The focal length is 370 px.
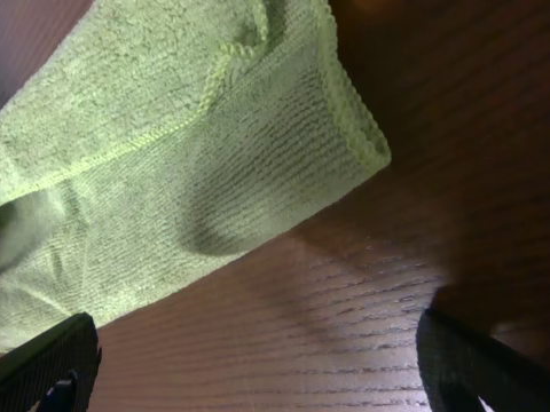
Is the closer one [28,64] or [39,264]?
[39,264]

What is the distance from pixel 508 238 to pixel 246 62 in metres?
0.08

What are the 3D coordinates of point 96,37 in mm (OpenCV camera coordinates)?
(-64, -61, 128)

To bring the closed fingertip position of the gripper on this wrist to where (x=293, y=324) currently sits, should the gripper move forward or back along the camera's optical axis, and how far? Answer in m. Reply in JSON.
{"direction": "forward", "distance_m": 0.028}

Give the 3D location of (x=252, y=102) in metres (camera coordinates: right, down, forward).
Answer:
(-0.007, -0.030, 0.107)

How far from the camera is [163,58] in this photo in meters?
0.12

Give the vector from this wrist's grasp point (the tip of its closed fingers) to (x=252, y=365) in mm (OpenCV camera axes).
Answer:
(-2, 24, 40)

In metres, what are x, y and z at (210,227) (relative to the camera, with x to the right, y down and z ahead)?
(-0.020, 0.007, 0.114)

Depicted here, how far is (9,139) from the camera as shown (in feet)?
0.54

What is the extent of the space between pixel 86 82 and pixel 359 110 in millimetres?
106

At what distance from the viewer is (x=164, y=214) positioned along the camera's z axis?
0.13 metres

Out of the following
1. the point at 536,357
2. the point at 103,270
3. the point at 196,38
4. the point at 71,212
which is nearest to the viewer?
the point at 536,357

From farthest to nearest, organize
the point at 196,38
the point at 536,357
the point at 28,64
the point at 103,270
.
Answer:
the point at 28,64 > the point at 103,270 > the point at 196,38 > the point at 536,357

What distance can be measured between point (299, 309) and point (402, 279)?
0.04 metres

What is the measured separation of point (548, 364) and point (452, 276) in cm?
2.5

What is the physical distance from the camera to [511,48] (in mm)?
82

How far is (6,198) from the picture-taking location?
183 millimetres

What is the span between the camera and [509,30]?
0.08 m

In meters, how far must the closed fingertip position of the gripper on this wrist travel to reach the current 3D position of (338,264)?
0.03

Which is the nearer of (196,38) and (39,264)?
(196,38)

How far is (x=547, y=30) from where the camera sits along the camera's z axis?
7.8 cm

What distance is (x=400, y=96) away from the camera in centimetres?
9.6

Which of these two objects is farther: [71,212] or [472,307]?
[71,212]

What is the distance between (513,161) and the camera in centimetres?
8.4

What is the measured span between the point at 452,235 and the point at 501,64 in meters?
0.04

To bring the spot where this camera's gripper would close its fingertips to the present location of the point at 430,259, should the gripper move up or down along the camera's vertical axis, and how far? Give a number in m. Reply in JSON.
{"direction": "up", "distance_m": 0.021}

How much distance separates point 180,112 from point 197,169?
0.03 m
